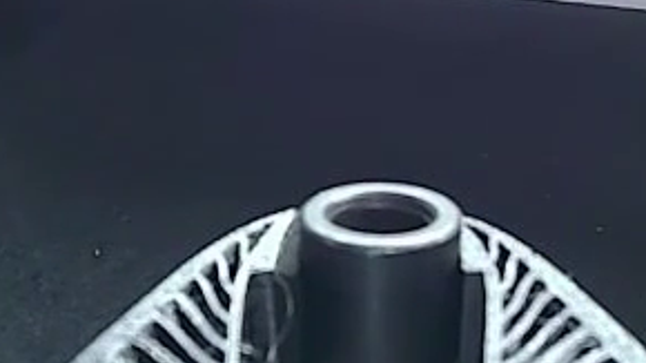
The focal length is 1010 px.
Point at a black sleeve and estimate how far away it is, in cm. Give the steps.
Location: (379, 346)
Edges: (301, 351), (457, 351)
Size in the image = 457 − 301 = 156 px
True size ≈ 1.9 cm
Distance from the camera = focal length × true size ÷ size in the image = 1010 × 1.9 ÷ 156 = 12.3 cm
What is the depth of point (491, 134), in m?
0.411
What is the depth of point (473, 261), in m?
0.122
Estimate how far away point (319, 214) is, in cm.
12.3
